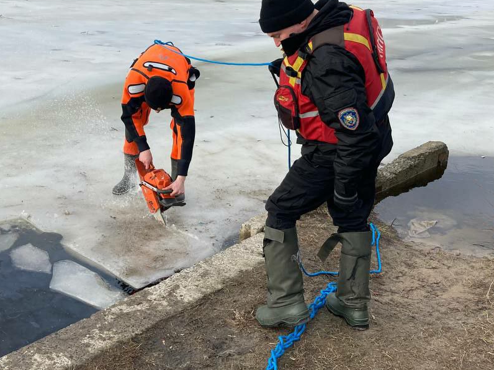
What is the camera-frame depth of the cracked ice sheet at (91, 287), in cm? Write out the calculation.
Opposite edges: (52, 268), (124, 297)
True span across the line of sight ≈ 41.4 cm
Span in the image = √((124 − 52)² + (297 − 268)²) = 78 px
Focal length ≈ 590 px
Depth = focal length × true span / span in the image = 590 × 41.4 / 78 = 313.2 cm
